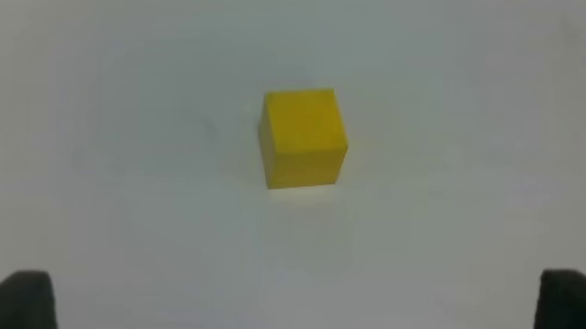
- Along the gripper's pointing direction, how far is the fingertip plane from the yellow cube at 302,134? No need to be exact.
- About 24 cm, forward only.
